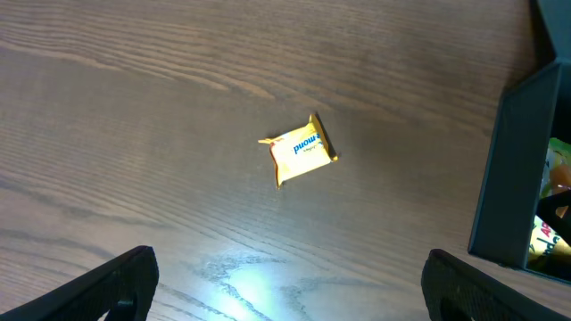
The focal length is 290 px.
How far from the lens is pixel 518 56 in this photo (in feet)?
1.081

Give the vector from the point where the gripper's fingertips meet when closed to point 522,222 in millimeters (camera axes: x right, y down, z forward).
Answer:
(194, 17, 141)

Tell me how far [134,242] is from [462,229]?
0.378 metres

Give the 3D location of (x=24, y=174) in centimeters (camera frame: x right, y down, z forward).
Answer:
(-35.5, 1.8, 38.6)

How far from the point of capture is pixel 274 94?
1.183ft

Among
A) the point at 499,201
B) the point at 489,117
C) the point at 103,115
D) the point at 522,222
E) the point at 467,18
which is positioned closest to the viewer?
the point at 522,222

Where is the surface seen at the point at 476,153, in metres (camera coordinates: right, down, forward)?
(0.209, -0.008, 0.318)

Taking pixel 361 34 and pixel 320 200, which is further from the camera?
pixel 361 34

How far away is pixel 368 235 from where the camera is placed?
31.9cm

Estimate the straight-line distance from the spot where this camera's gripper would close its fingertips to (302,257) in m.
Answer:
0.241

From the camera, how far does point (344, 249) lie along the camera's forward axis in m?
0.320

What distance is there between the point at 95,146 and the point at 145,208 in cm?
11.3

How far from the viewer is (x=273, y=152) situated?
320mm

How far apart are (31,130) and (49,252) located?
170mm

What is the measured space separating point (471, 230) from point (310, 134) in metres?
0.199

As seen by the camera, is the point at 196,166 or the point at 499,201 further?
the point at 196,166

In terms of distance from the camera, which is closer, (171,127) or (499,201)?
(499,201)

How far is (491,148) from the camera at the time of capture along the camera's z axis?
315 millimetres

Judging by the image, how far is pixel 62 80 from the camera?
15.91 inches

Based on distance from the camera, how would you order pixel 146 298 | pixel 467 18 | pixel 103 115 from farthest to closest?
pixel 103 115, pixel 467 18, pixel 146 298

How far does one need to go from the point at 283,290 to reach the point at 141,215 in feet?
0.639

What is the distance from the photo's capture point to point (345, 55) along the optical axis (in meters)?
0.357

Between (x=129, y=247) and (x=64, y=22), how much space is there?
1.128 ft

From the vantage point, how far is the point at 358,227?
322 millimetres

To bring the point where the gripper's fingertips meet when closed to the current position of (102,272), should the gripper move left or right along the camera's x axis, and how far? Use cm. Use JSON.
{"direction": "left", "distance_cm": 4.6}

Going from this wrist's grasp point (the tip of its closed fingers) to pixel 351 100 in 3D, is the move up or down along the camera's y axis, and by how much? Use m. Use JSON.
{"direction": "up", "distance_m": 0.106}

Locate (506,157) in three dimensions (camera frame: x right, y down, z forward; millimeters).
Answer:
(217, -3, 285)
